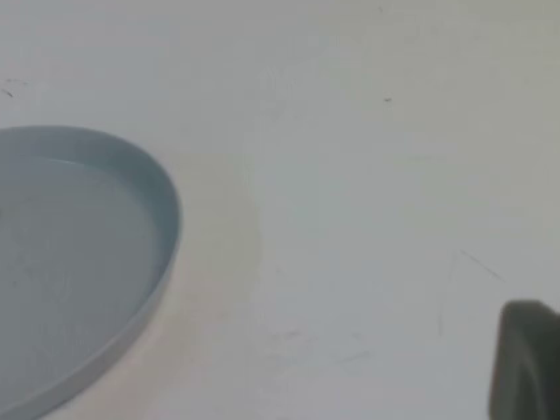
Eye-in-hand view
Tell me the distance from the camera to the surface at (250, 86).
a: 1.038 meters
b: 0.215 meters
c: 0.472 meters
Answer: c
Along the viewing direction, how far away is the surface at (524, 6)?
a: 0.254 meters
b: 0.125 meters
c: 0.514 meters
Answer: c
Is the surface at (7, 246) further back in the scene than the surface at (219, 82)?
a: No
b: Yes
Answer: a
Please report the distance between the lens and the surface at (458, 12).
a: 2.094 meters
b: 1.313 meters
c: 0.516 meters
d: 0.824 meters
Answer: c
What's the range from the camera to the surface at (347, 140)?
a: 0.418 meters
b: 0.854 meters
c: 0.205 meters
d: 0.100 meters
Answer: a
